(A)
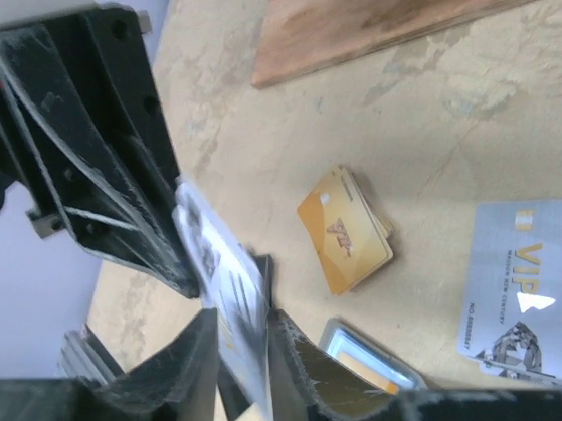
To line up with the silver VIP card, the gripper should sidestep right.
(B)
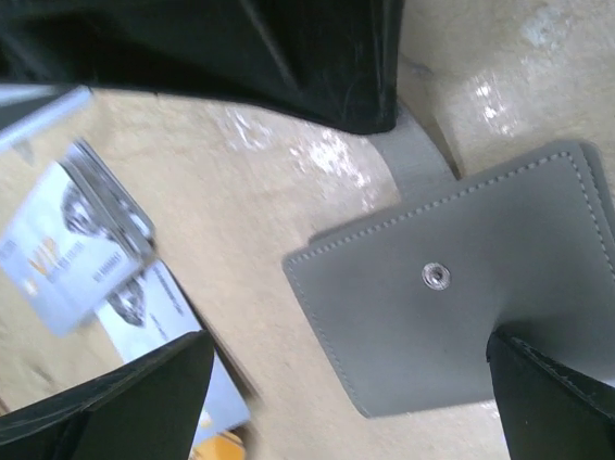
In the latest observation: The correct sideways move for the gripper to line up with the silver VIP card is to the left.
